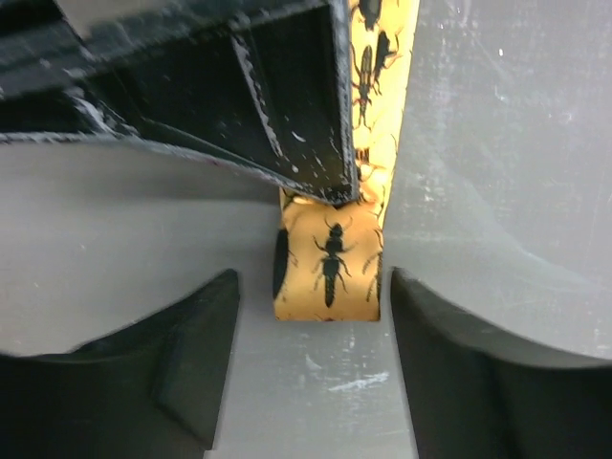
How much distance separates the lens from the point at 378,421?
0.175 metres

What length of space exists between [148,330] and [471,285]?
0.431ft

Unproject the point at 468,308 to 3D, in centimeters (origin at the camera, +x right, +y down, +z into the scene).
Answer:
(6.9, 3.4, 16.4)

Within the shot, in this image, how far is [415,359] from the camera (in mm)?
111

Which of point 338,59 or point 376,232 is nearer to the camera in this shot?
point 338,59

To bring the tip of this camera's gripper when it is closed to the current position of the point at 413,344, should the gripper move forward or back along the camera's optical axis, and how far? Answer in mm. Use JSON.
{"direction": "back", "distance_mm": 36}

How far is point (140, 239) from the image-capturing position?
0.161 m

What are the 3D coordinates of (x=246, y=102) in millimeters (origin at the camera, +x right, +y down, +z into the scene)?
(-16, -32, 94)

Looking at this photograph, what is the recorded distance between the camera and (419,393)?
0.351 feet

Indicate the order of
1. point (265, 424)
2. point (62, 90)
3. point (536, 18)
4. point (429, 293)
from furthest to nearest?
1. point (265, 424)
2. point (536, 18)
3. point (429, 293)
4. point (62, 90)

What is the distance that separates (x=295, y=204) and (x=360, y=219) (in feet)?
0.080

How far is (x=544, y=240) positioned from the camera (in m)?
0.158

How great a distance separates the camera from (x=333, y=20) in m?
0.081

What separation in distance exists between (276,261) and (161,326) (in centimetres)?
5.1

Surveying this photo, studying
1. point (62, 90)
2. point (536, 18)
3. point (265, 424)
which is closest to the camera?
point (62, 90)

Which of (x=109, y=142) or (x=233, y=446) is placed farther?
(x=233, y=446)

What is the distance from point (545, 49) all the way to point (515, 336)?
0.121 metres

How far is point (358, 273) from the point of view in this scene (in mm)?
126

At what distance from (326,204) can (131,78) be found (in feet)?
0.243

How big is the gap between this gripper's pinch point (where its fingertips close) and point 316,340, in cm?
3.6

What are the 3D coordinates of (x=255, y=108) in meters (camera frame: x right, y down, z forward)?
(-0.014, -0.031, 0.095)

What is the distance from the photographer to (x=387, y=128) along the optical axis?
5.72 inches

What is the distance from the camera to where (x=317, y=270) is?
12.8cm

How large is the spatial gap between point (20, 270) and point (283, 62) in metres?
0.156

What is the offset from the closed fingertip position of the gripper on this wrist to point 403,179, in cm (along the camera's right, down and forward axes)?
(3.7, -4.0, 0.5)

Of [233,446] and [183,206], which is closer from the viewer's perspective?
[183,206]

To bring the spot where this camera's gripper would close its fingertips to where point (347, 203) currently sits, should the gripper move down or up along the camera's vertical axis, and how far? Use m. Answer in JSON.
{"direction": "up", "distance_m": 0.029}
